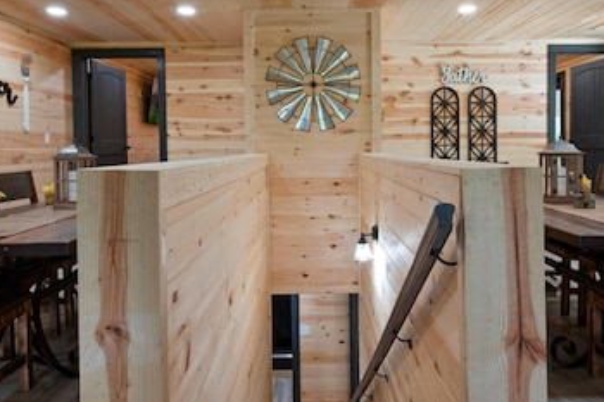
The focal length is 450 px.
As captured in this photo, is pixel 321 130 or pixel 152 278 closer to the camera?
pixel 152 278

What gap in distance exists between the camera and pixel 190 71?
5.35 m

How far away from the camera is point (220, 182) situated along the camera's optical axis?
5.79ft

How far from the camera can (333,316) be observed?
4801 mm

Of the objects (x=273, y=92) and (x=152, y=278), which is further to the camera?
(x=273, y=92)

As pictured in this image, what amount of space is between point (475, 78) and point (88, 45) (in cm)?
469

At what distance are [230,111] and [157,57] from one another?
107cm

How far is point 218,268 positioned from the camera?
1776mm

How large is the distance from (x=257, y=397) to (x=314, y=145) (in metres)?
1.95

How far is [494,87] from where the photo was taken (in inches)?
210

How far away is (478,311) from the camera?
1079 millimetres

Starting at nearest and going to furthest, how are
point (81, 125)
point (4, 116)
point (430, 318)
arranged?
1. point (430, 318)
2. point (4, 116)
3. point (81, 125)

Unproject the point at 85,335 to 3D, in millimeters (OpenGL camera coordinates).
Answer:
(-463, -282, -1018)

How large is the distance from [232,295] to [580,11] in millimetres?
4236

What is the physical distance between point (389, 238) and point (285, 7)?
2360mm

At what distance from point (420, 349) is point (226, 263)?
33.6 inches

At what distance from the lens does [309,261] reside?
3.90 m

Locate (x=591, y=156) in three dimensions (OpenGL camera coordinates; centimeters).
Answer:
(381, 61, -571)

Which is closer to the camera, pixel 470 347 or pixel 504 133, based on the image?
pixel 470 347

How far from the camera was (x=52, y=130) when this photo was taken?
502 centimetres

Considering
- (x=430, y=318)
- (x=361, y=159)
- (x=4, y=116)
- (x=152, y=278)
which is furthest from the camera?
(x=4, y=116)

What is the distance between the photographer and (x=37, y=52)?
472 cm

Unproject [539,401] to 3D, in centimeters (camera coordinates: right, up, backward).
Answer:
(57, -47, -109)
